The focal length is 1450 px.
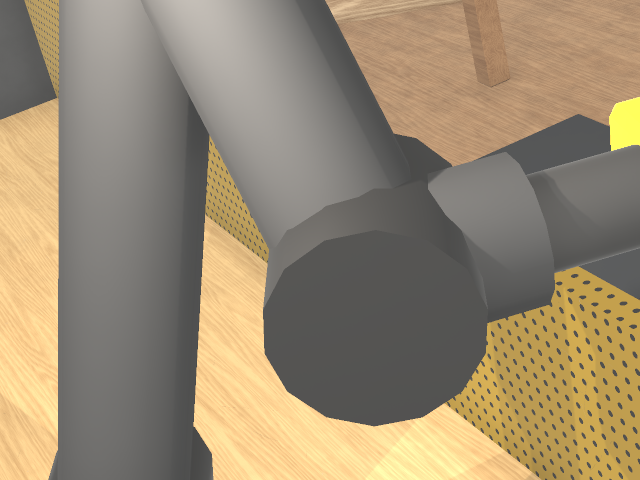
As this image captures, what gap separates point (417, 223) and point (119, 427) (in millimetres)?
226

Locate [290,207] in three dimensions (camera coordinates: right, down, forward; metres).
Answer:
(-0.012, -0.013, 0.601)

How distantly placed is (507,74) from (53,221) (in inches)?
76.91

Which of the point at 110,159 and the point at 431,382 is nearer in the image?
the point at 431,382

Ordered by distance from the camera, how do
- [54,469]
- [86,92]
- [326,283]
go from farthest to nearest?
1. [54,469]
2. [86,92]
3. [326,283]

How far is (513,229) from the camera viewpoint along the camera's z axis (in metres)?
0.60

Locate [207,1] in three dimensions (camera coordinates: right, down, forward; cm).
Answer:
(-4.6, -9.8, 59.4)

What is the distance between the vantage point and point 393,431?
1023 mm

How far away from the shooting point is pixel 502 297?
0.61 m

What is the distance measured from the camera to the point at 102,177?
0.67 meters

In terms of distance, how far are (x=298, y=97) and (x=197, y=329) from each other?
187mm

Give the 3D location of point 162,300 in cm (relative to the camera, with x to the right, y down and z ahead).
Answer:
(-7.6, 2.9, 69.9)

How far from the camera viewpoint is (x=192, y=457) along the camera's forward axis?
0.81 metres

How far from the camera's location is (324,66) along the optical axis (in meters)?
0.60

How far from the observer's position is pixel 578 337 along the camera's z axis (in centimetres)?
81.2

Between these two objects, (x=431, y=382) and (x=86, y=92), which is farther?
(x=86, y=92)

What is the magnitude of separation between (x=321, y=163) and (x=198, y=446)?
280mm

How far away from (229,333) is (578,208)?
61.2 centimetres

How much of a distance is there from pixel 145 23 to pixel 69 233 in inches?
4.64

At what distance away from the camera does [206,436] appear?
42.19 inches

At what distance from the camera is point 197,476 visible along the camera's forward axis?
2.632 ft

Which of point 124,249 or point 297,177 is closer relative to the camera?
point 297,177

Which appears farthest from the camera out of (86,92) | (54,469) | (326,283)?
(54,469)
